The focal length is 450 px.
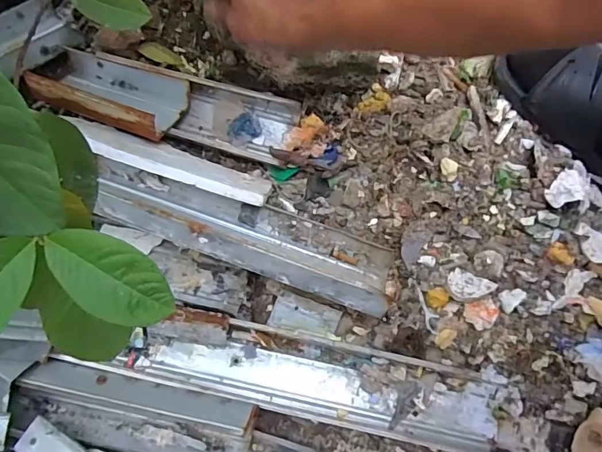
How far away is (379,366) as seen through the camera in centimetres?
49.8

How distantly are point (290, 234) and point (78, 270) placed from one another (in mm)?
351

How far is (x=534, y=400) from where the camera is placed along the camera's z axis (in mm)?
495

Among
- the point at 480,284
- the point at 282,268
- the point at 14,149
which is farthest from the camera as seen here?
the point at 480,284

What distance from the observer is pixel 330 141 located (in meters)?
0.551

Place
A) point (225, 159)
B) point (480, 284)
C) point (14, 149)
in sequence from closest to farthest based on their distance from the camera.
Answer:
point (14, 149), point (480, 284), point (225, 159)

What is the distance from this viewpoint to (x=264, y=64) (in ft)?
1.832

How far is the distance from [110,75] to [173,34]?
0.320 ft

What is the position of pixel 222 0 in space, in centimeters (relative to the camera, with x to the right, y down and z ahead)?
(-8.0, -22.9, 46.4)

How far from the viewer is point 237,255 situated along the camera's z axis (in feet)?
1.539

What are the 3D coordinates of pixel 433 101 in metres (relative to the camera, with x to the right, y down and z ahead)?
(0.168, -0.158, 0.577)

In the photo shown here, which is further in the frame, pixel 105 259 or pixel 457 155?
pixel 457 155

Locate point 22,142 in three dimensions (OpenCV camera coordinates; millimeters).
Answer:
(-105, -31, 171)

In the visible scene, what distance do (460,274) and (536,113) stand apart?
213 mm

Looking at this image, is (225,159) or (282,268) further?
(225,159)

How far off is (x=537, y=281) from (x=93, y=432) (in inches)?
20.44

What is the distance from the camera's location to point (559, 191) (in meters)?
0.522

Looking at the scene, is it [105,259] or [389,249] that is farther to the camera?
[389,249]

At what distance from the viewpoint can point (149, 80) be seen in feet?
1.874

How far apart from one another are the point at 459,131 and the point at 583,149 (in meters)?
0.143

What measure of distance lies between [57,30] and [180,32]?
145 mm

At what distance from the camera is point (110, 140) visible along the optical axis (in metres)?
0.493

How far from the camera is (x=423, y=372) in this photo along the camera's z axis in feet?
1.606
